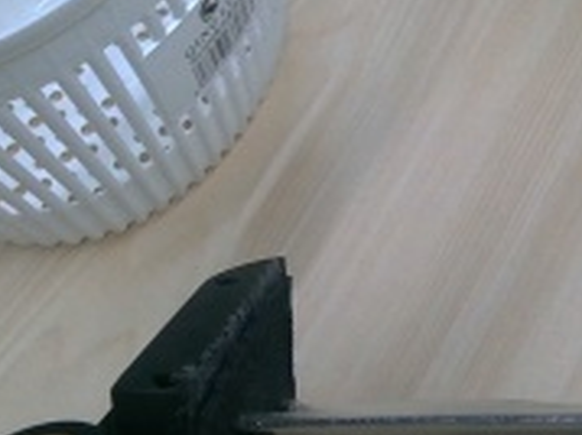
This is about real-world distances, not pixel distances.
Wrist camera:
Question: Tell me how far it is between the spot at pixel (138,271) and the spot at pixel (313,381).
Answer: 0.07m

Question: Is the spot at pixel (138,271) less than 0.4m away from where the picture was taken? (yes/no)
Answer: Yes

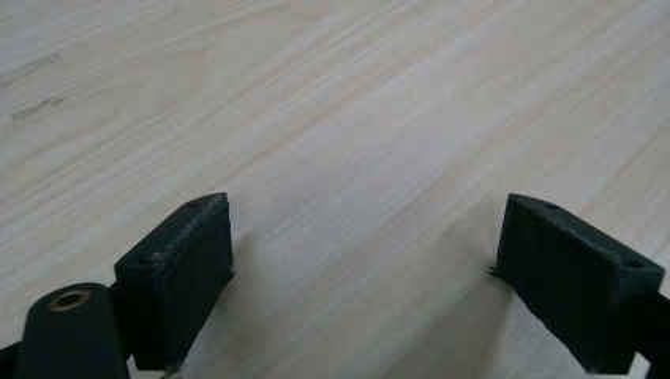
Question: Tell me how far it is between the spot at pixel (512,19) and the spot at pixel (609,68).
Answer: 0.05m

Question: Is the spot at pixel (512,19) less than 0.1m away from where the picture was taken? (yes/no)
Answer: No

